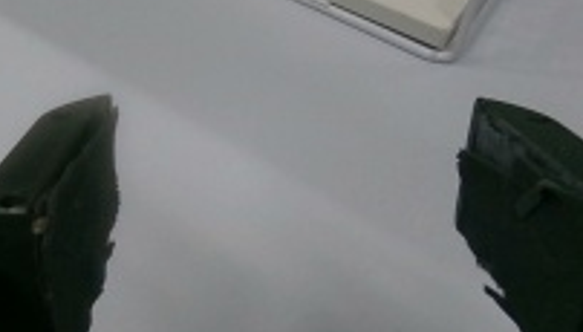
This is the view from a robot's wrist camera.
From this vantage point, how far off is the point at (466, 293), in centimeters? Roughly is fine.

19 centimeters

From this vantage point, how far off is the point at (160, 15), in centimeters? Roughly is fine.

25 centimeters

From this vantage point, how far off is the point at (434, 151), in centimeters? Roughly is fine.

22 centimeters

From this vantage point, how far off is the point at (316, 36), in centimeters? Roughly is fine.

25 centimeters

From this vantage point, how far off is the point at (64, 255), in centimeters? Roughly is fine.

7 centimeters

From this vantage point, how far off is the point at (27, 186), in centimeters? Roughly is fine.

7 centimeters

